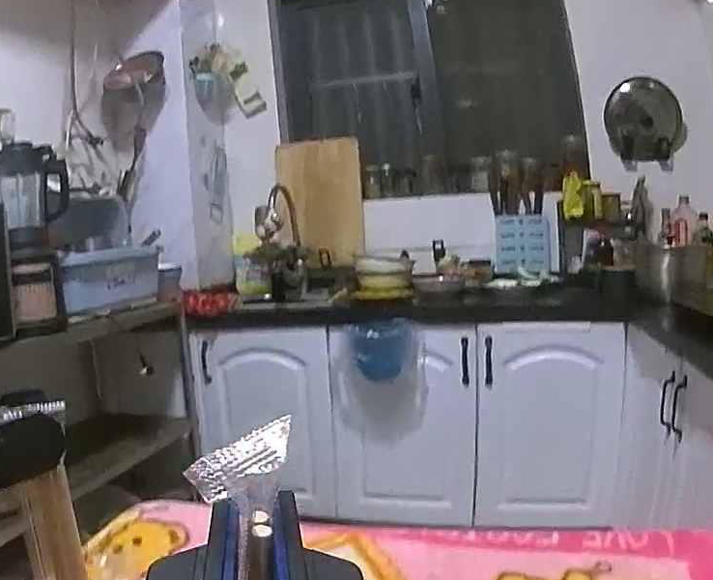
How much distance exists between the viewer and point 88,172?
1814 mm

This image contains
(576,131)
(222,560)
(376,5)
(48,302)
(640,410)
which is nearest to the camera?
(222,560)

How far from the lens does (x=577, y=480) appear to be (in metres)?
1.51

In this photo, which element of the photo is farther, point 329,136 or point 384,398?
point 329,136

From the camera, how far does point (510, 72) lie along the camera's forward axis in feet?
6.88

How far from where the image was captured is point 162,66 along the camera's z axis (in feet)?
6.24

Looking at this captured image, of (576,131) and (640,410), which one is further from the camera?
(576,131)

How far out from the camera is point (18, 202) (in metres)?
1.18

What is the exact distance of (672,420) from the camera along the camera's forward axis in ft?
3.30

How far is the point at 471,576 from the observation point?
1.881 feet

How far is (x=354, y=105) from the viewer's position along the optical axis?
7.552 feet

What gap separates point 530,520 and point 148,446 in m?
1.10

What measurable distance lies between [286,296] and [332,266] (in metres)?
0.36

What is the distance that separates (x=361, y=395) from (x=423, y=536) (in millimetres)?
961

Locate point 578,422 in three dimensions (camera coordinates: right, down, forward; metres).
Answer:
(0.608, 0.337, 1.497)

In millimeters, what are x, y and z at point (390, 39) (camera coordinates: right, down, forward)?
(167, -1008, 2243)

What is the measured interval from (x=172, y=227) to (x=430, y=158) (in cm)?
96.2

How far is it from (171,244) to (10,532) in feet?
4.03

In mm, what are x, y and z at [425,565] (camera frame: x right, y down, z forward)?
(85, 300, 607)

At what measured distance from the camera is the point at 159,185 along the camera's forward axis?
1992 millimetres

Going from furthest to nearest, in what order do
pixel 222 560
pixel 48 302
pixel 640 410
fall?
pixel 640 410 > pixel 48 302 > pixel 222 560

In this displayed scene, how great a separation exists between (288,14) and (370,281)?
4.054 feet
